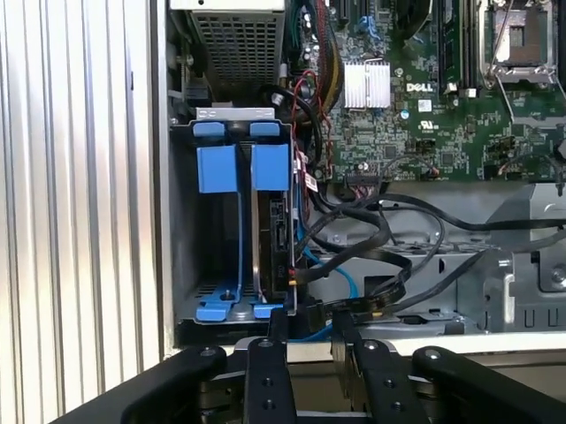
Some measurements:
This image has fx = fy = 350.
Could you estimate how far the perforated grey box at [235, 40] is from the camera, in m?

0.220 m

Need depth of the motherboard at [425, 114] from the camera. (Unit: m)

0.344 m

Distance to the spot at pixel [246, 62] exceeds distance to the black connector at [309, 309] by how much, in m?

0.073 m

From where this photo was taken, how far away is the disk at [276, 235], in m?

0.205 m

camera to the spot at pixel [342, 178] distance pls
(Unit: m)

0.339 m

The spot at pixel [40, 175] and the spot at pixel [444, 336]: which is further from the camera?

the spot at pixel [40, 175]

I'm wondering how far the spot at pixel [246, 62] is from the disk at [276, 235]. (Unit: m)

0.137 m

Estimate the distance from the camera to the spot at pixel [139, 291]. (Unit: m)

0.349 m

